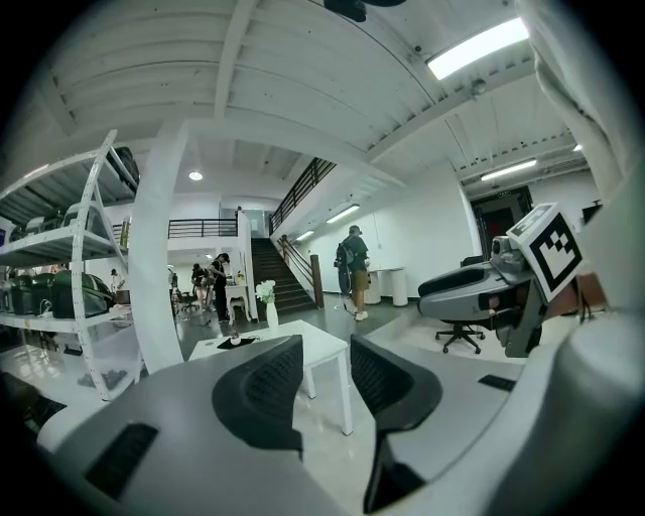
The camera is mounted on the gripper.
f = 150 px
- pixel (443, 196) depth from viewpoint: 220 cm.
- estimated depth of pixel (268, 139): 138 cm.
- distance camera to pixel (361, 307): 248 cm.
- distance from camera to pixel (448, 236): 222 cm.
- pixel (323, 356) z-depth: 67 cm.
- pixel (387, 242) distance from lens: 329 cm.
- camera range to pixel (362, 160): 197 cm.
